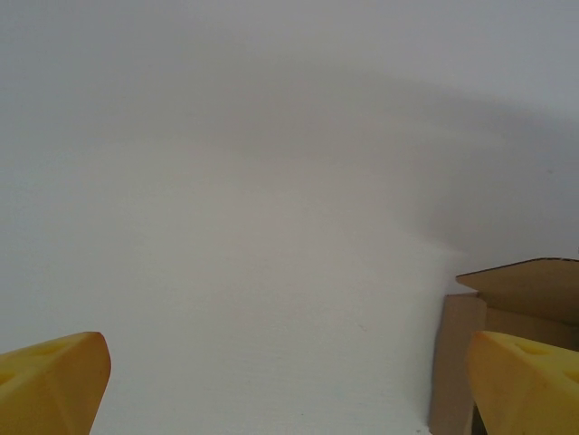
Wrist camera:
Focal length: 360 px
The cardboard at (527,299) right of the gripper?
Yes
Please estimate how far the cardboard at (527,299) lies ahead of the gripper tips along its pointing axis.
0.129 m
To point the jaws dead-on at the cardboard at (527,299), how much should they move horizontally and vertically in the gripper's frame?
Right: 0.164 m, then down: 0.087 m
